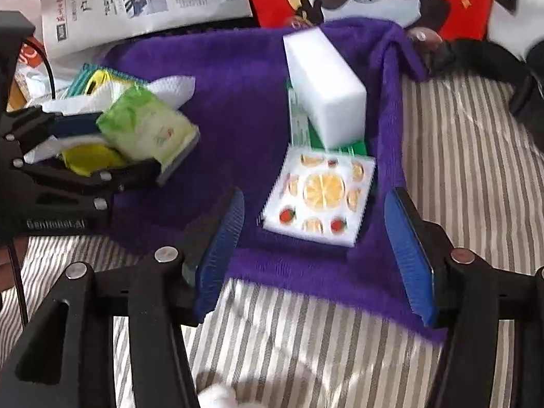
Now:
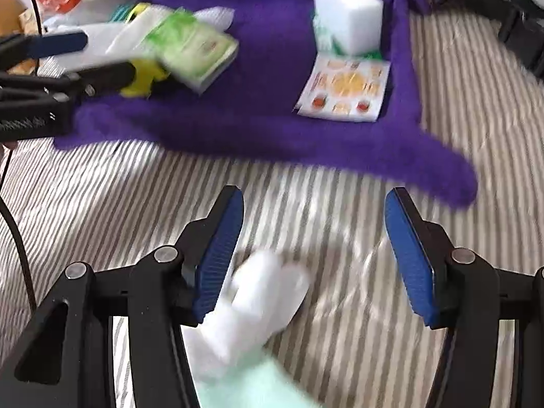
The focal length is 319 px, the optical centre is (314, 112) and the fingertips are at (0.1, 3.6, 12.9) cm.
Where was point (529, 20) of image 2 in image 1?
out of view
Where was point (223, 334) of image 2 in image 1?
out of view
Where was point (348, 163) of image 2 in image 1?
[319, 290]
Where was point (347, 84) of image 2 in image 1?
[323, 190]
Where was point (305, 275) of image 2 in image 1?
out of view
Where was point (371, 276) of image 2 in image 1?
out of view
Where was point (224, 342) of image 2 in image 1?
out of view
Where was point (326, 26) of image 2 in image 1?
[302, 104]
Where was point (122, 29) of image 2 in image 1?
[80, 105]
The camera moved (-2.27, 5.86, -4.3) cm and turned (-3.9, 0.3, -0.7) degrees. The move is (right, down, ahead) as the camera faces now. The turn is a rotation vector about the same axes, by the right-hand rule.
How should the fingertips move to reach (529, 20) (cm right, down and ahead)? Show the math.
Match in image 1: out of view, so can't triangulate
Depth by eye ~ 23.7 cm
Right of the camera ~ 19.9 cm
Down from the camera ~ -8.6 cm
From the fingertips = (right, down, depth) - fingertips = (19.9, -8.6, 23.7) - (0.1, 3.6, 12.9) = (19.8, -12.2, 10.8) cm
Between the fingers? no
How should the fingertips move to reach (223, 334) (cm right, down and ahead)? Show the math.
Match in image 1: out of view, so can't triangulate
Depth by eye ~ 12.6 cm
Right of the camera ~ -4.6 cm
Down from the camera ~ 11.1 cm
From the fingertips = (right, down, depth) - fingertips = (-4.6, 11.1, 12.6) - (0.1, 3.6, 12.9) = (-4.7, 7.5, -0.3) cm
Between the fingers? no
